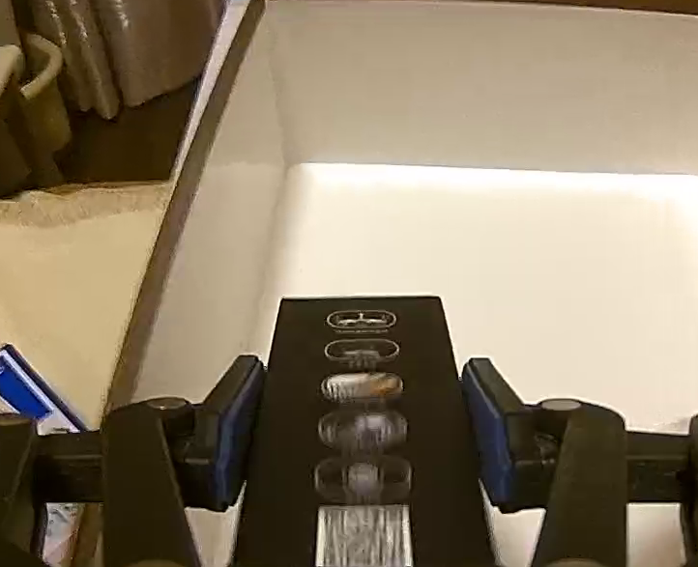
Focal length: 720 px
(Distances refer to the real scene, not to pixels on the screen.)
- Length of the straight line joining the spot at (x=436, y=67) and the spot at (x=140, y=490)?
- ~28.7 cm.
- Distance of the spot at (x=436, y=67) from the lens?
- ~32.9 cm.
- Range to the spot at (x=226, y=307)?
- ~27.9 cm.
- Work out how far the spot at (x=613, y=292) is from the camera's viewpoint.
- ~32.6 cm.
